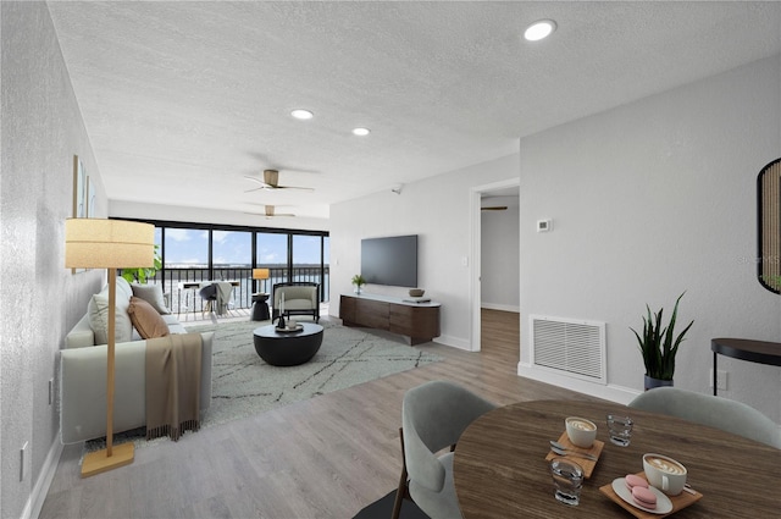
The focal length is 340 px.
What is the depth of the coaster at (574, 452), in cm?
96.6
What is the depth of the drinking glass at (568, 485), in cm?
78.4
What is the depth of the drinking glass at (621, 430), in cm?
105.9
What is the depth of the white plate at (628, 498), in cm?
76.4
